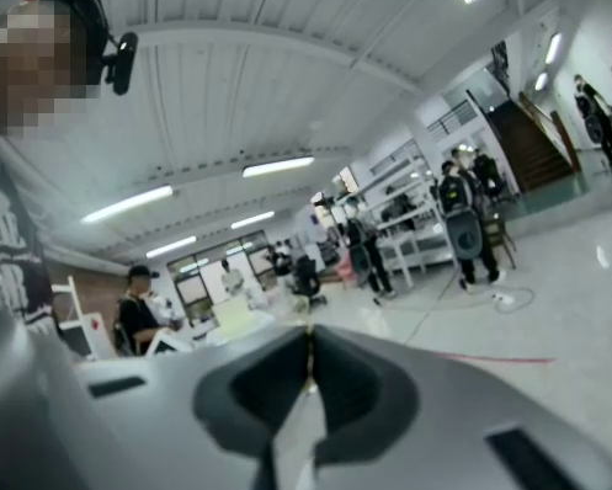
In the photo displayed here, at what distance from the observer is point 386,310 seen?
223.8 cm

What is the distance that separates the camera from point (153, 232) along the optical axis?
3.443 m

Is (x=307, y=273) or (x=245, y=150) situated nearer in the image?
(x=245, y=150)

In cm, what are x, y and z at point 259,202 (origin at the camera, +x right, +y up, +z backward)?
(-120.9, 109.0, -459.7)

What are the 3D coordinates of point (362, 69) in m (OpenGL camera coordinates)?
(0.582, 1.831, -1.412)

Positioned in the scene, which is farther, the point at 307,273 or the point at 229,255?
the point at 229,255

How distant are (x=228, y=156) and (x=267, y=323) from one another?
2.301 metres

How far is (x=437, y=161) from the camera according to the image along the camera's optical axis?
2359 mm

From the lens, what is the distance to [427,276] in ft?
8.181

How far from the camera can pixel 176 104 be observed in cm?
123.1

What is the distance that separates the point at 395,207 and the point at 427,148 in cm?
114.2

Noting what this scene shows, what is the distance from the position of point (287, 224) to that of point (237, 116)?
3.745m

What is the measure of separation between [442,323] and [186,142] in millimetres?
3307

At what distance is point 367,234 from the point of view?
257.2cm

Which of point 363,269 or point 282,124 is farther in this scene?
point 363,269

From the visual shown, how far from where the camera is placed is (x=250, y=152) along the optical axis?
8.305ft

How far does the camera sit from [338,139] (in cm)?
319.8
